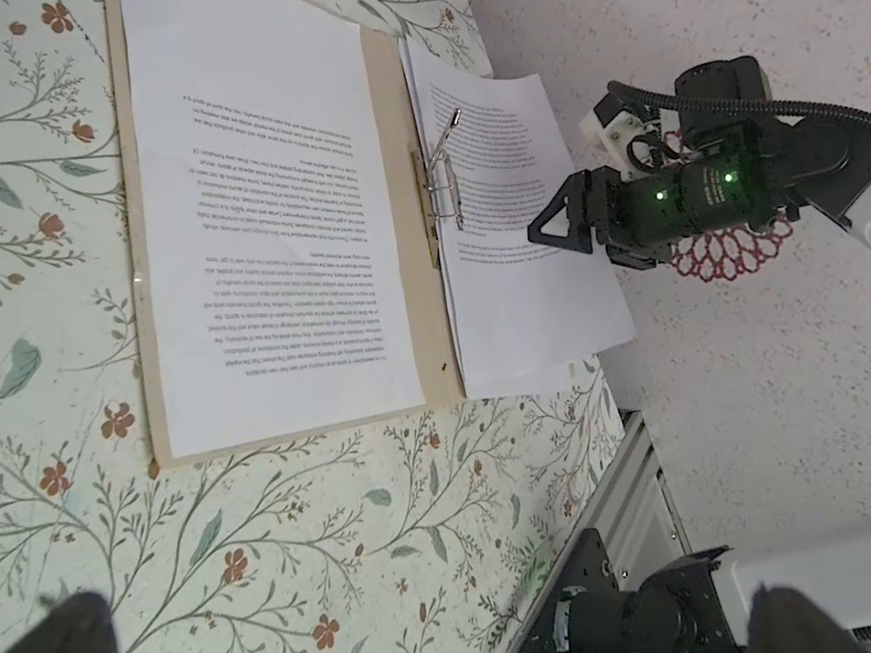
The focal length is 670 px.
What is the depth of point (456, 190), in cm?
61.1
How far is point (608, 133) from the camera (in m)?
0.619
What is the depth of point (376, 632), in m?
0.416
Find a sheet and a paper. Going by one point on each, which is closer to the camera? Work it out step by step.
Sheet: at (536, 307), depth: about 68.9 cm
Paper: at (282, 329), depth: about 42.1 cm
Comparison: 42.1 < 68.9
Closer to the camera: paper
